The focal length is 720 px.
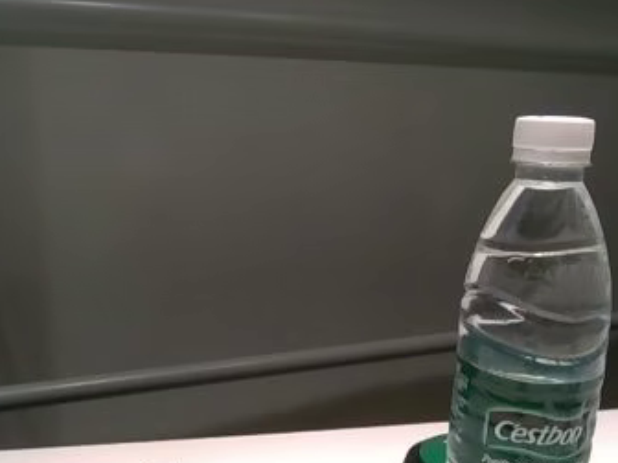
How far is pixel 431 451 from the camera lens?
0.416m

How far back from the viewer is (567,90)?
1.135m

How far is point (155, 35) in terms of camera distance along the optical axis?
26.14 inches

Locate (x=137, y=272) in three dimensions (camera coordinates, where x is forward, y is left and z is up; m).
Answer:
(0.903, 0.218, -0.053)

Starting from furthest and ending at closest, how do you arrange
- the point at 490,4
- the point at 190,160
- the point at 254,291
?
the point at 490,4 → the point at 254,291 → the point at 190,160

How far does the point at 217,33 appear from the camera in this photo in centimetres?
68.4

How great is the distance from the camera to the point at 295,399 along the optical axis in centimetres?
103.6

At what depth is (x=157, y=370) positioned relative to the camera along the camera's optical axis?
2.444ft

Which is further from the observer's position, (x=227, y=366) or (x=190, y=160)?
(x=190, y=160)

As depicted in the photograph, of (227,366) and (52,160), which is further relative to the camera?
(52,160)

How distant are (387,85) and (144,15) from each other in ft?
1.418

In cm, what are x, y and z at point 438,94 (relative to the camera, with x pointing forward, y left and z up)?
(104.2, -18.1, 19.1)

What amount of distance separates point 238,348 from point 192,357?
0.214ft

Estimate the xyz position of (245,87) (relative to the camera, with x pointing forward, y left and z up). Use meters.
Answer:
(0.924, 0.081, 0.180)

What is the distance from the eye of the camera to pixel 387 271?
3.458ft

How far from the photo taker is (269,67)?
0.933m

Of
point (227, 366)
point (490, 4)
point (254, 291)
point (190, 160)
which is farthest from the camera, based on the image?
point (490, 4)

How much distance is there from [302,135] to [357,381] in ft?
1.234

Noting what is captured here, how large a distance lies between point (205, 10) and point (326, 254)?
422 mm

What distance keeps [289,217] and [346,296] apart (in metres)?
0.148

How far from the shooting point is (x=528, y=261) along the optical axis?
296mm

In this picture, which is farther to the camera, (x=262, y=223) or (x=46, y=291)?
(x=262, y=223)

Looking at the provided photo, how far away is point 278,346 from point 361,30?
45.7cm
